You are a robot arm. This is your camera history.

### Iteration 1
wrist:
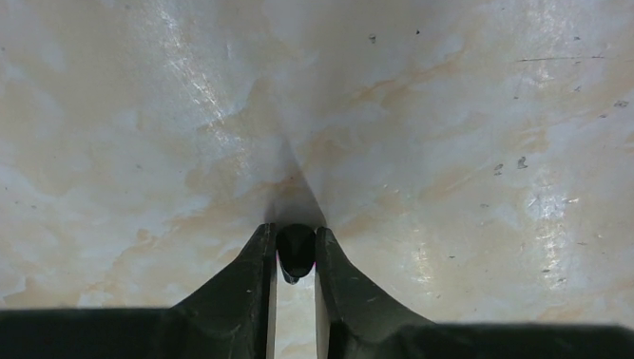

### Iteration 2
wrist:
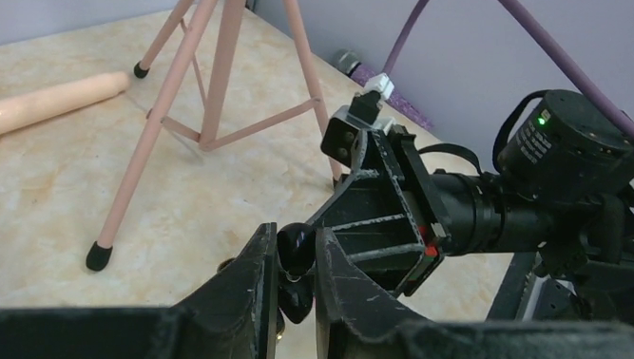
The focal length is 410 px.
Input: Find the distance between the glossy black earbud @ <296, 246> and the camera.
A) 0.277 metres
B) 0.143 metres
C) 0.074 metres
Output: B
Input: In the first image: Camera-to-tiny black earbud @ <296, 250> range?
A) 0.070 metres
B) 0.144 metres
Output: B
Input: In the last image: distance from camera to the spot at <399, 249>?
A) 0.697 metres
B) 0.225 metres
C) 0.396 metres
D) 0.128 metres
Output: B
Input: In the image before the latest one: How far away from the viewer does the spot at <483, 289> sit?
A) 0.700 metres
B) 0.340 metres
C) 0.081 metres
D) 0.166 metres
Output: D
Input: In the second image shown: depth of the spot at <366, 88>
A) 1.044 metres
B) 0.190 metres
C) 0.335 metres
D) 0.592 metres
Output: C
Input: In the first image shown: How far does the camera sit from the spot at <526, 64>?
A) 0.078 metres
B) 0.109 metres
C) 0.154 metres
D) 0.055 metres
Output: B
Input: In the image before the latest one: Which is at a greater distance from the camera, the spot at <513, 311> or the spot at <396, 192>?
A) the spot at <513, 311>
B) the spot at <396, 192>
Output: A
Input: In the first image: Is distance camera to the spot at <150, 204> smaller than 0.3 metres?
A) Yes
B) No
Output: A
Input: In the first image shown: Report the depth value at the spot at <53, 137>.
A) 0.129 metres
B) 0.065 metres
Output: A
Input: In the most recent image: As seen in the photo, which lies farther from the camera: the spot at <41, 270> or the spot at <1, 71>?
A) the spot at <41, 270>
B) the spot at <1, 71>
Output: B
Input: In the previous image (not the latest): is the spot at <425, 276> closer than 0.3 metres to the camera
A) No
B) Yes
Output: B
